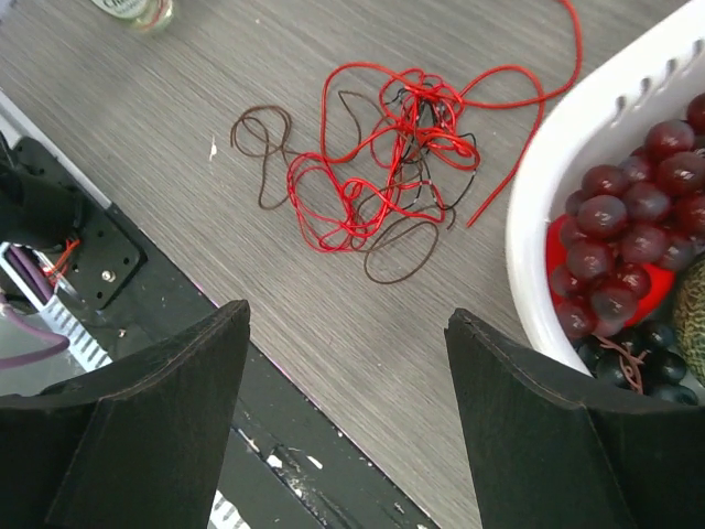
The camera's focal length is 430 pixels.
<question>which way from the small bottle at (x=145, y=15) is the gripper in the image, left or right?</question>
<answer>right</answer>
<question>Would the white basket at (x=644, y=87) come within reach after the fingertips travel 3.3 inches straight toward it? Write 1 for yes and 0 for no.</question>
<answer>0</answer>
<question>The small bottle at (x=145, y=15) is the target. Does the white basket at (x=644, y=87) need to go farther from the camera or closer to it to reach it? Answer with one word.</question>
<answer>farther</answer>
